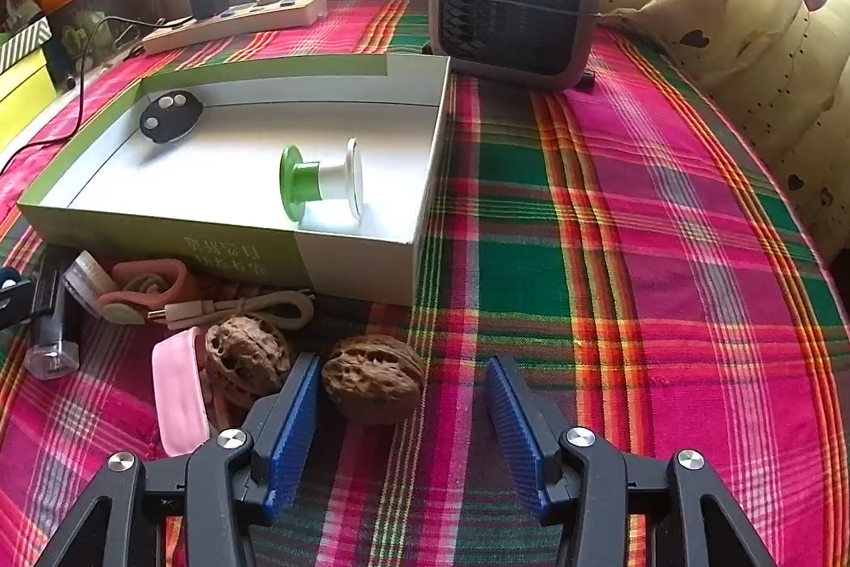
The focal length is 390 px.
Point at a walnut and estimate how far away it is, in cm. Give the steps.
Pixel: (374, 378)
Endpoints: (323, 379), (423, 379)
Span in the image = 423 - 323 = 100 px
True span ~ 2.8 cm
Distance = focal length * true span / span in the image = 390 * 2.8 / 100 = 10.9 cm
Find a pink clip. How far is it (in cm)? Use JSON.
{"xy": [176, 358], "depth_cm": 10.5}
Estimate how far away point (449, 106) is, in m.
0.230
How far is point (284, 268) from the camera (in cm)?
13.6
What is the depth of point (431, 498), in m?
0.100
